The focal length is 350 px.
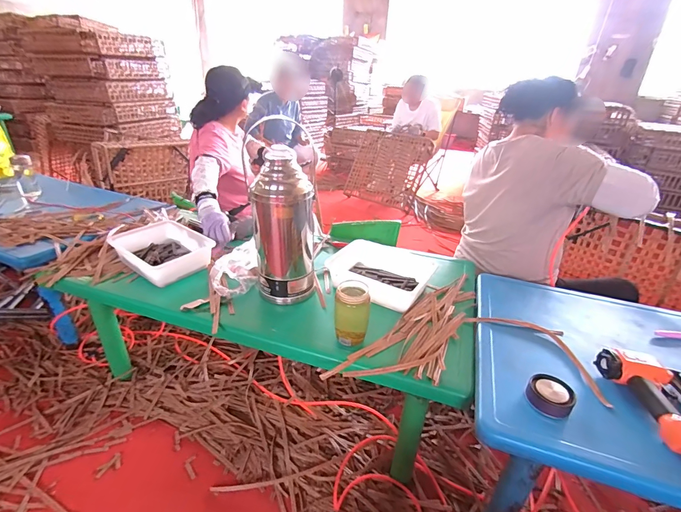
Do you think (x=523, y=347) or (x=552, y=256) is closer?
(x=523, y=347)

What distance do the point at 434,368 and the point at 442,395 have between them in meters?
0.055

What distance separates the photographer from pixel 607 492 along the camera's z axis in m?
1.023

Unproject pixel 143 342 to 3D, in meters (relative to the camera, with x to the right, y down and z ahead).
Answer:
(-0.764, 0.335, 1.359)

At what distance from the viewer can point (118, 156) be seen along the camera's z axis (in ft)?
5.643

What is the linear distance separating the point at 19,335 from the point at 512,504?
1.702 meters

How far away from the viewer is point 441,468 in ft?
3.390

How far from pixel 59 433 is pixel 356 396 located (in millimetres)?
905

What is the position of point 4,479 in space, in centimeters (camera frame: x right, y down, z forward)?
(-86.9, 57.7, 91.0)

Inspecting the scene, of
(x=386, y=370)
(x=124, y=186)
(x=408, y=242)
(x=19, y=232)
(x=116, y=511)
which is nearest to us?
(x=386, y=370)

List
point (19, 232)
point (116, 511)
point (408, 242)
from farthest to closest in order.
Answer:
point (408, 242) > point (19, 232) > point (116, 511)

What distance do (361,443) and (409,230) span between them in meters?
1.687

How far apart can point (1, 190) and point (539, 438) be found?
1.932m

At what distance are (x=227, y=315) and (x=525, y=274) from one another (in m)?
0.977

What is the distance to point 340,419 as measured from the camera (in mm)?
1140

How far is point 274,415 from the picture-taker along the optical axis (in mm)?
1125

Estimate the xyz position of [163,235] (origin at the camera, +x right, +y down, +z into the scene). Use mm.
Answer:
(-569, -64, 1128)

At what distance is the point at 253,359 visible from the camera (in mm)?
1337

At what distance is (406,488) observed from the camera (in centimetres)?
95.3

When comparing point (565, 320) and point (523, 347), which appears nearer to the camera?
point (523, 347)

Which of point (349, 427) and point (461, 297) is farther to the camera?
point (349, 427)

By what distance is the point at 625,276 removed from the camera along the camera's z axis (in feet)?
4.779

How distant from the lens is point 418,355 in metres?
0.760
